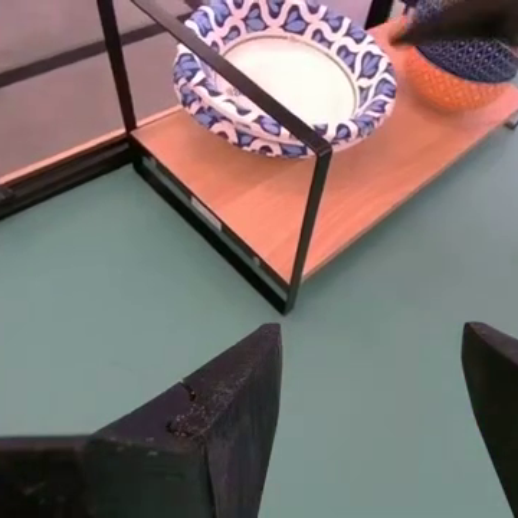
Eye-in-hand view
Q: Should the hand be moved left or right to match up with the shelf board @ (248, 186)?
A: My answer: left.
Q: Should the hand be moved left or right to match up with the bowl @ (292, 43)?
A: My answer: left.
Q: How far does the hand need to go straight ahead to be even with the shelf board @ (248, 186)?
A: It's 29 centimeters.
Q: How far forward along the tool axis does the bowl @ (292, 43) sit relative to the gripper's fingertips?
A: The bowl @ (292, 43) is 37 centimeters ahead.
